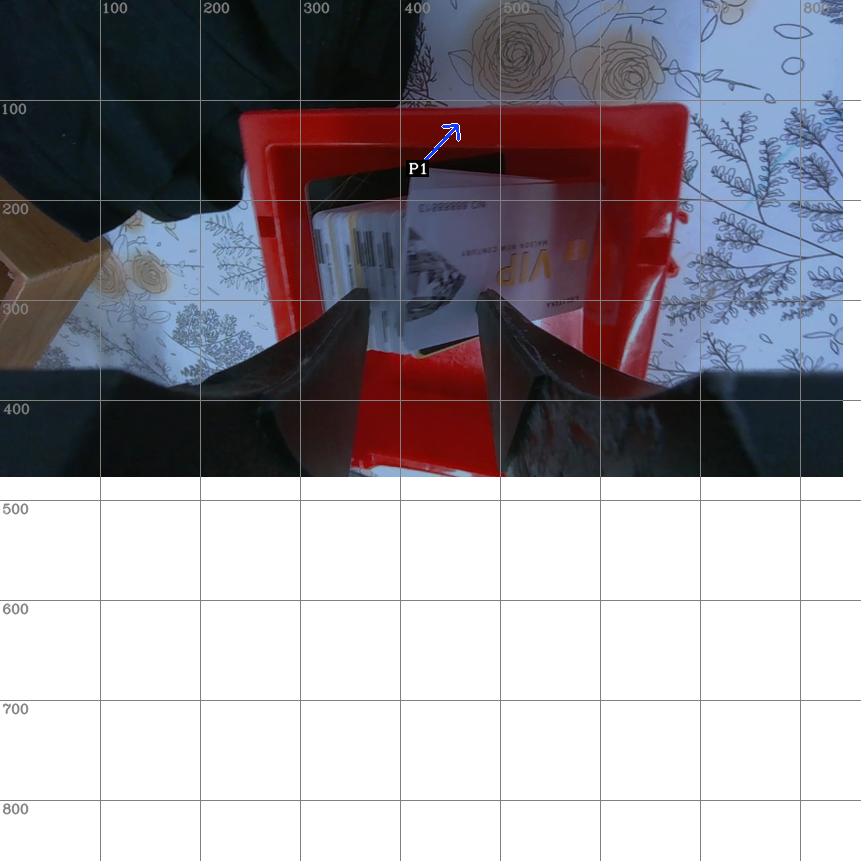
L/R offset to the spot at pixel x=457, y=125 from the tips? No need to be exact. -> right by 0.01 meters
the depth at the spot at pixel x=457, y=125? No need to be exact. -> 0.11 meters
